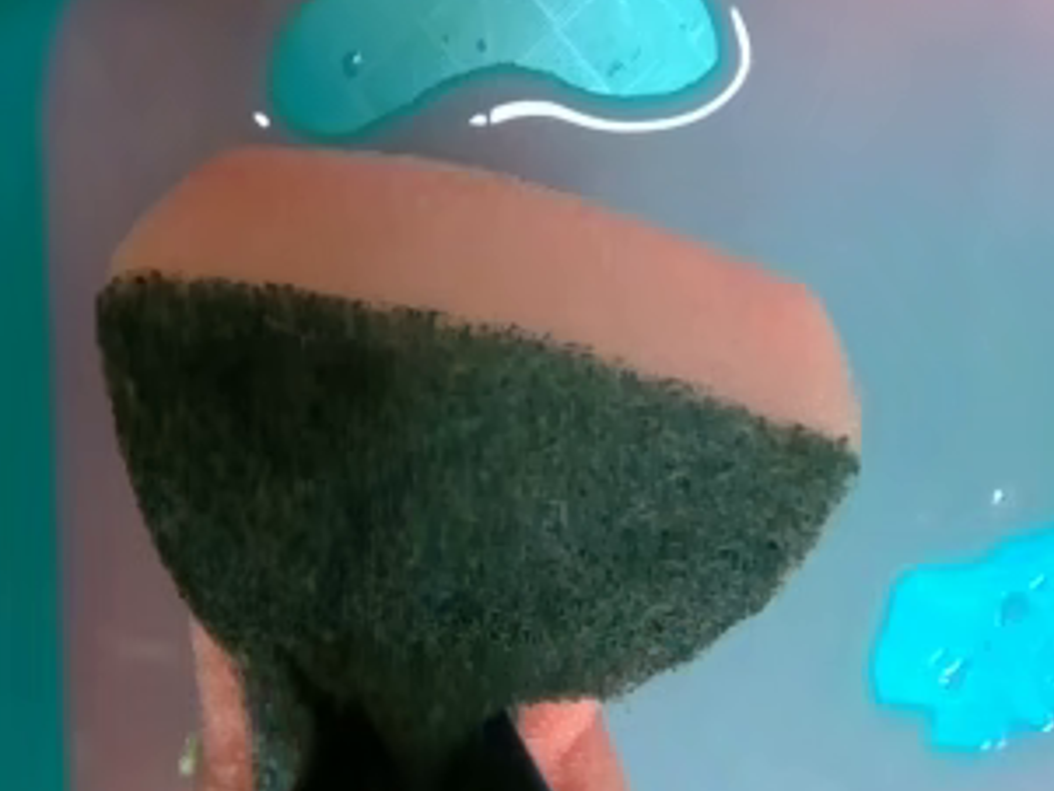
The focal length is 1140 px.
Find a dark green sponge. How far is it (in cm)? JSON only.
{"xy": [470, 516], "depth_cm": 8.2}
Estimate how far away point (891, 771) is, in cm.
19.1
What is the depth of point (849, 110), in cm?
15.7
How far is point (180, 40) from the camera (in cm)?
14.8
